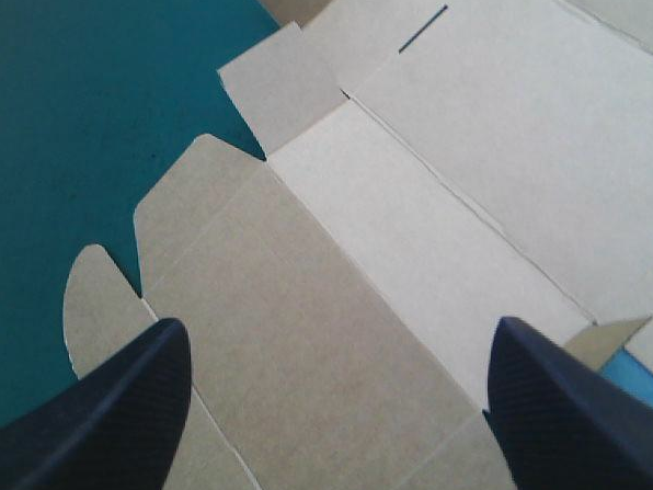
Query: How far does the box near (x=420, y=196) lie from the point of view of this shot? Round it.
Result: About 45 cm from the camera.
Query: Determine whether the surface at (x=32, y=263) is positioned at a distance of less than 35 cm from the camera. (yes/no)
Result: no
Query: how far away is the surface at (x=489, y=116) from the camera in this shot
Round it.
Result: Estimated at 45 cm.
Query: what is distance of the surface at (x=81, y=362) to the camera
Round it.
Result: About 54 cm from the camera.
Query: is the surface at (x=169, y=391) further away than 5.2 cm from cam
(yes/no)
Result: yes
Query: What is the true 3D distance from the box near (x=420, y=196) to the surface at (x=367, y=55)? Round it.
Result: Just about 16 cm.
